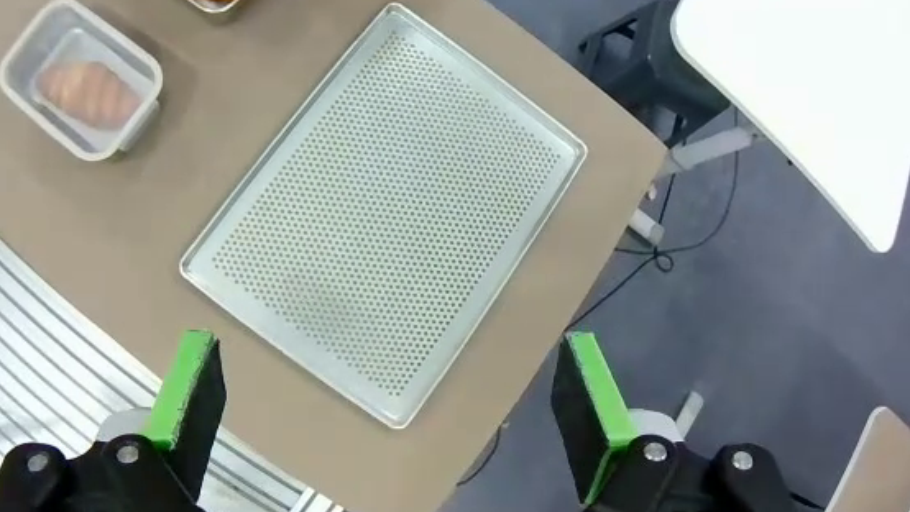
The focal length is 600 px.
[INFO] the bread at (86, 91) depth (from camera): 60.2 cm
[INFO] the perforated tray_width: 30.7 cm
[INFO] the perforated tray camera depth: 65.9 cm
